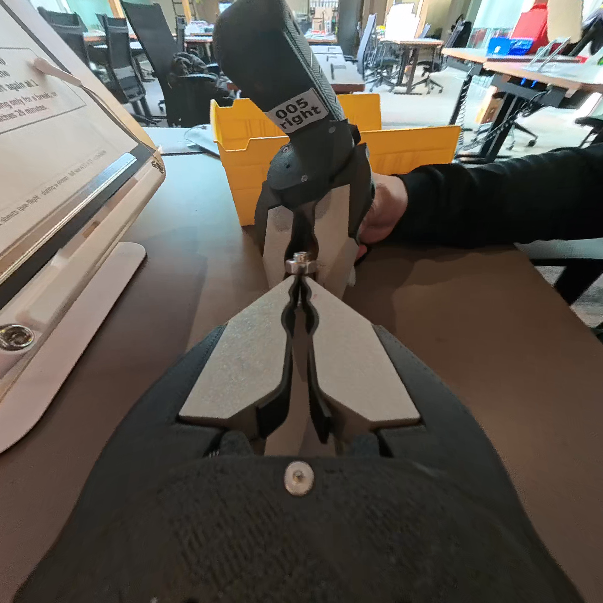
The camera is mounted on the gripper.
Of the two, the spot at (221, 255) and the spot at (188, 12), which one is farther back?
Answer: the spot at (188, 12)
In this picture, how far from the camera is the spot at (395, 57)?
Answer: 4.841 meters
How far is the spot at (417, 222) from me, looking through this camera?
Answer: 0.280 meters
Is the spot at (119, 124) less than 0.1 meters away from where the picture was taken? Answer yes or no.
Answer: no
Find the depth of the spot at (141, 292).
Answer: 0.251 meters
